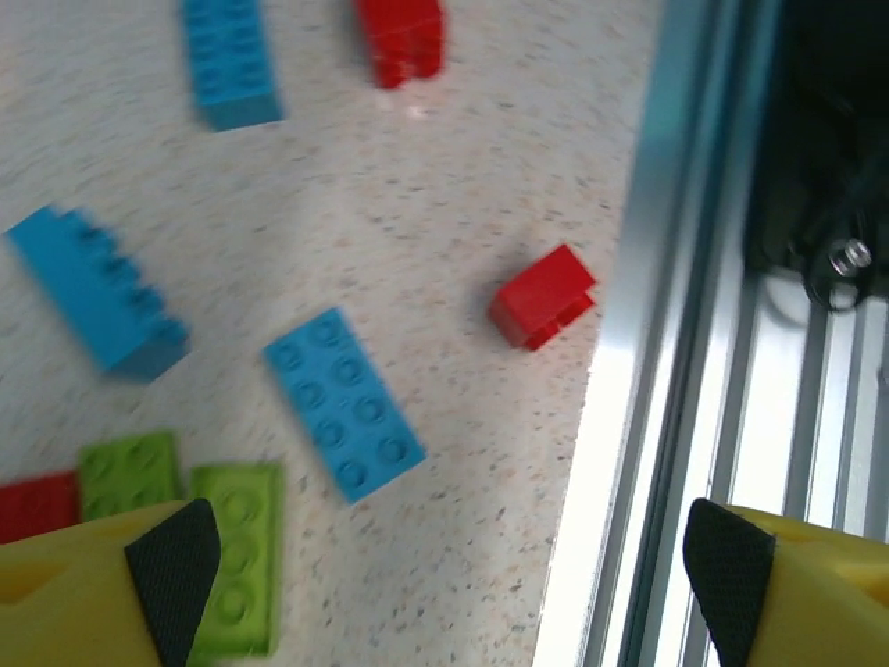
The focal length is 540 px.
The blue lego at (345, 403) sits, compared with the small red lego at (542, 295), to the left in the photo.
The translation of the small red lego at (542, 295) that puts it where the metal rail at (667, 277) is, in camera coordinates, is 5.9cm to the right, 1.0cm up and 3.5cm forward.
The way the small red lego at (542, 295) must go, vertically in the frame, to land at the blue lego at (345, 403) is down.
